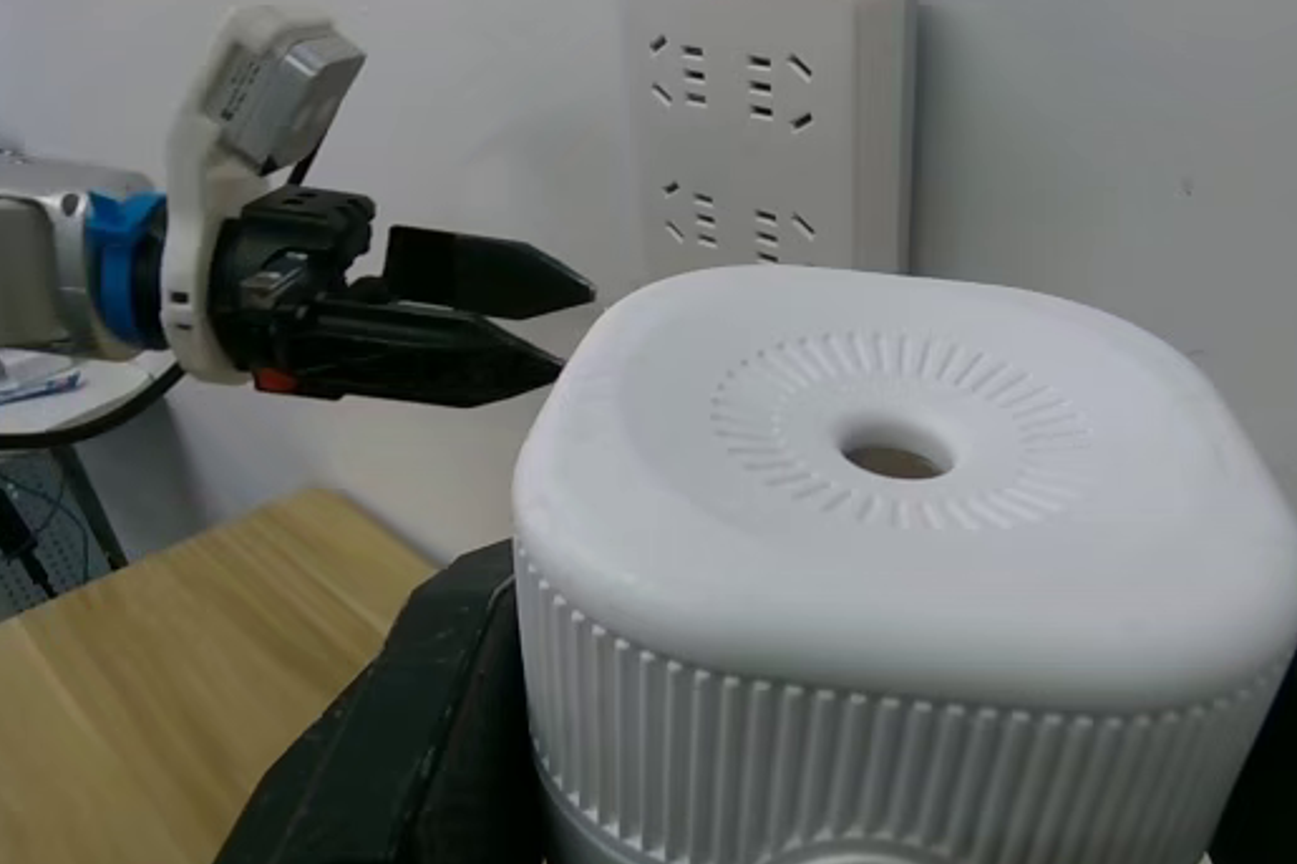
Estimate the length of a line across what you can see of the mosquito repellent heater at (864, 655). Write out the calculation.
Real size ≈ 5.0 cm
Edge pixels: (522, 623), (1272, 694)
Size in pixels = √((1272 - 522)² + (694 - 623)²) = 753 px
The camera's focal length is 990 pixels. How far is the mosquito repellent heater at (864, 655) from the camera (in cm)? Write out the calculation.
Depth = focal length × real size / size in pixels = 990 × 5.0 / 753 = 6.6 cm
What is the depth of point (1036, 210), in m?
0.270
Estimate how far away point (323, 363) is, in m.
0.288
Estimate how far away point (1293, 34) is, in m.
0.218
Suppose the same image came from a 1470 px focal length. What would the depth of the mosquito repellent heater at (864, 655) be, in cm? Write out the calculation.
Depth = focal length × real size / size in pixels = 1470 × 5.0 / 753 = 9.8 cm
